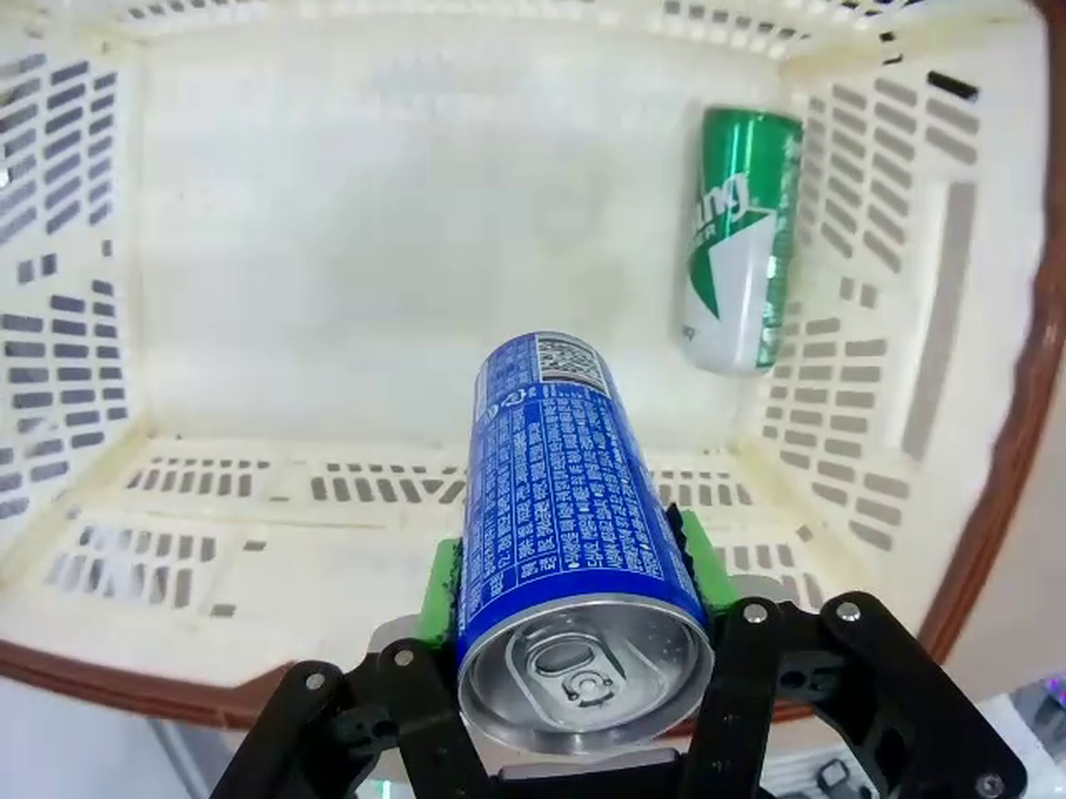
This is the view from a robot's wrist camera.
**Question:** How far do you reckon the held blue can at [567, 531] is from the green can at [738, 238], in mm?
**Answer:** about 206 millimetres

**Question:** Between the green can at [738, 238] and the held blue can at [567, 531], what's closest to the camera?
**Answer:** the held blue can

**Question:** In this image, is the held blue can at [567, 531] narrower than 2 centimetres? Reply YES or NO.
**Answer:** NO

